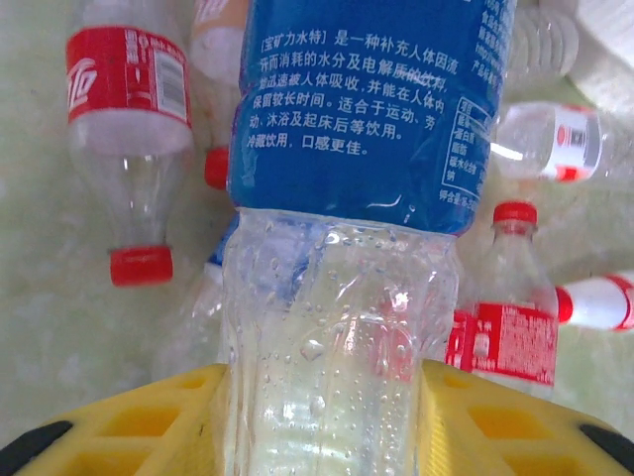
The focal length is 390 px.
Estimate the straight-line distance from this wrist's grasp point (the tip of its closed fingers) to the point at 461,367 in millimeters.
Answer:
159

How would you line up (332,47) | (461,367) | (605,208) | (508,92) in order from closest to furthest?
(332,47) → (461,367) → (508,92) → (605,208)

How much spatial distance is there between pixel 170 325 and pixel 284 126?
19.6cm

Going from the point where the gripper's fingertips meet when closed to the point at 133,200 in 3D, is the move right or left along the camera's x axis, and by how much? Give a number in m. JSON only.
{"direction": "left", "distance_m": 0.095}

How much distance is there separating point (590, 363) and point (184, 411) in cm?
38.4

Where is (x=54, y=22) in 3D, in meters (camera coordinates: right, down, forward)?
(-0.164, -0.135, 0.242)

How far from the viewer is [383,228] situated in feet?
0.224

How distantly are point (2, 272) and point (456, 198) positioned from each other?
24.0 centimetres

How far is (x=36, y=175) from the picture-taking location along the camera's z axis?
8.76 inches

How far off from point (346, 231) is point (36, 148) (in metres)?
0.237

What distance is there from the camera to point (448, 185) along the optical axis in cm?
7.1

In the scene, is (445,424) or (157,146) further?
(157,146)

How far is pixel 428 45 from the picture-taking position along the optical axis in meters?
0.066

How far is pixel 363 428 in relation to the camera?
0.236 feet

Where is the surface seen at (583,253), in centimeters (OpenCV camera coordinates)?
(24.9, 1.5, 35.9)

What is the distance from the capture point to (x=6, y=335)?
204 millimetres

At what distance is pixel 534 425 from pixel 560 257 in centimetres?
33.6

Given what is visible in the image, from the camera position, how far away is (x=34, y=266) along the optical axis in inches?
8.42

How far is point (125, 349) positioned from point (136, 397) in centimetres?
17.0

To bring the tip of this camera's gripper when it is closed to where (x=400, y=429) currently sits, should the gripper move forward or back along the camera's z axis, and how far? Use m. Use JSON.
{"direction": "back", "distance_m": 0.019}

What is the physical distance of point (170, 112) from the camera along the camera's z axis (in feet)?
0.659

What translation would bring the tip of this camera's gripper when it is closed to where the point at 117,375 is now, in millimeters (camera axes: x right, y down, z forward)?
(-113, 48, 122)

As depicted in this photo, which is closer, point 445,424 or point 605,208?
point 445,424

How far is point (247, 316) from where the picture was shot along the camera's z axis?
0.071 metres

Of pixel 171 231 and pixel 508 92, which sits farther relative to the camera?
pixel 508 92

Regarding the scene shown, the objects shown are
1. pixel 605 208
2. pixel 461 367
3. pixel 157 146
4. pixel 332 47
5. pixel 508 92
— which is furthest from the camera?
pixel 605 208

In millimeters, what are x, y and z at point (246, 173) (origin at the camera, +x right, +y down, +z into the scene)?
(-13, -12, 72)
